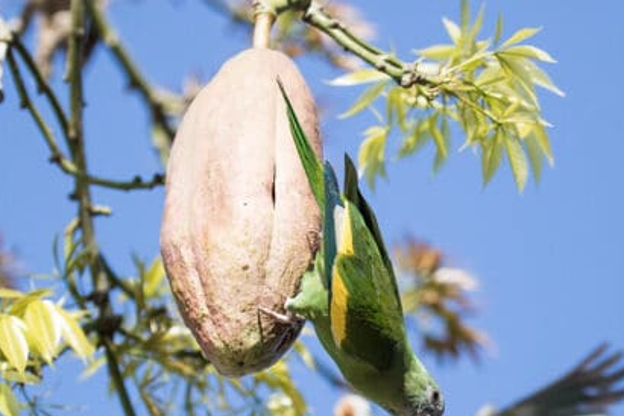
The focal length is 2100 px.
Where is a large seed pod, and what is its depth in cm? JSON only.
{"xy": [240, 213], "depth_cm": 122.2}
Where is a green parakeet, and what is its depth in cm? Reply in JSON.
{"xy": [360, 298], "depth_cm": 121.7}
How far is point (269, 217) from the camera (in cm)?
122.8
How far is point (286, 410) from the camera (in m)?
1.577
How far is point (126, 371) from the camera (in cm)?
151.5
